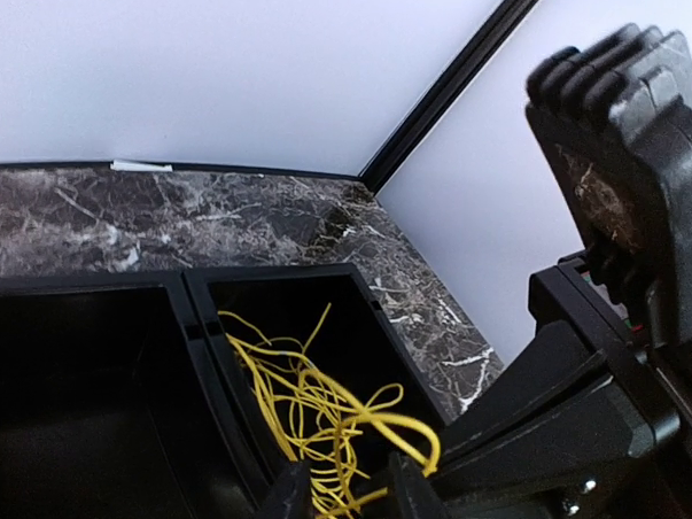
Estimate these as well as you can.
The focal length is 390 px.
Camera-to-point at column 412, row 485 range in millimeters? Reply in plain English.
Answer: From where the picture was taken, the point at column 412, row 485 is about 75 mm away.
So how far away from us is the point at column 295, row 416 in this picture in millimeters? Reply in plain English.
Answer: The range from the camera to the point at column 295, row 416 is 242 mm.
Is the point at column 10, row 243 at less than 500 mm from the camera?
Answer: Yes.
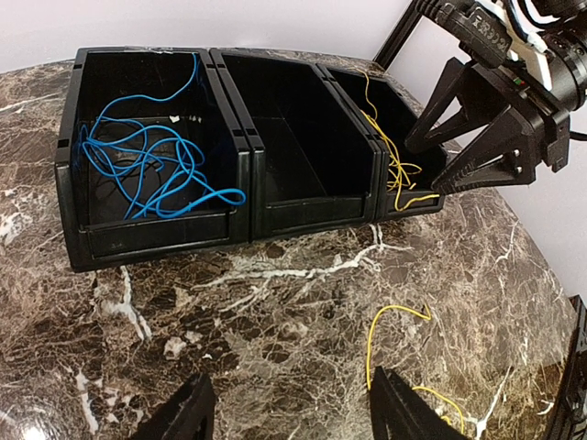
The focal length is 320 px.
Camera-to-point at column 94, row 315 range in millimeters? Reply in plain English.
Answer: From where the picture was taken, the point at column 94, row 315 is about 174 mm away.
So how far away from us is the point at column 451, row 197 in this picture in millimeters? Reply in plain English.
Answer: The range from the camera to the point at column 451, row 197 is 420 mm.
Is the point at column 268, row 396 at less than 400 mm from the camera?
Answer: Yes.
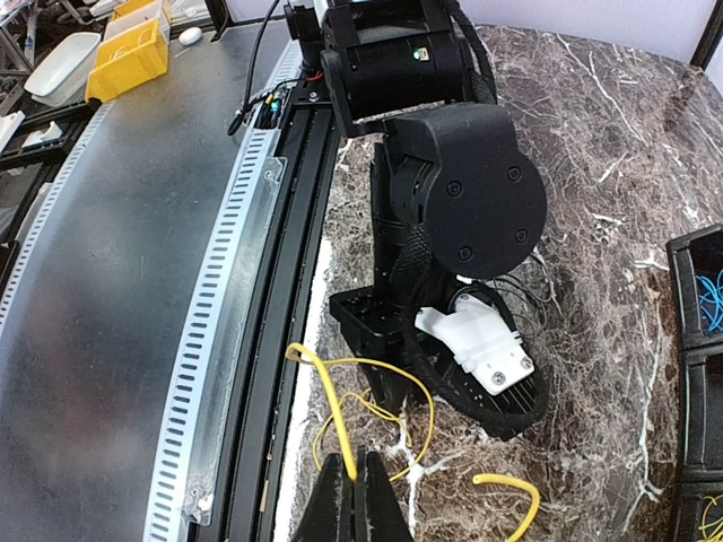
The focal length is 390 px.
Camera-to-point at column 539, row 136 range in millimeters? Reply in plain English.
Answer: From where the picture was taken, the point at column 539, row 136 is about 429 mm away.
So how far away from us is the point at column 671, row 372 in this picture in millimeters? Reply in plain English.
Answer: The range from the camera to the point at column 671, row 372 is 284 mm.
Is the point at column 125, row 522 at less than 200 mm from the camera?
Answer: No.
